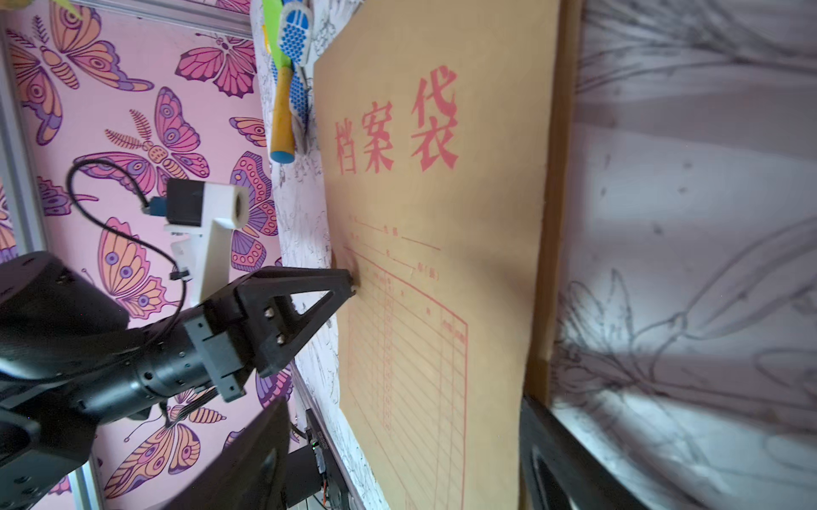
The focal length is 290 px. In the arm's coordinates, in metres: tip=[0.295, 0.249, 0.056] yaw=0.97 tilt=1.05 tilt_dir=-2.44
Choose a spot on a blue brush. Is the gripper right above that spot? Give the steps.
Blue brush: pixel (294, 31)
Where the gripper would land: (501, 368)
Gap right in the image ≈ -0.241 m
Gap up in the image ≈ 0.195 m
Image right, in the arm's axes = (cos(yaw), sin(yaw)) = (cos(0.97), sin(0.97)) = (0.565, 0.825)
Image up, in the arm's axes = (-sin(yaw), cos(yaw)) = (-0.825, 0.565)
Move = gap right × image right + gap up × image up = -0.241 × (0.565, 0.825) + 0.195 × (-0.825, 0.565) = (-0.297, -0.089) m
Target = tip + move = (0.295, 0.249) + (-0.297, -0.089) = (-0.002, 0.160) m
Length of the move = √((-0.297)² + (-0.089)²) = 0.310 m
Lined up (within 0.02 m)? 0.310 ≥ 0.02, so no
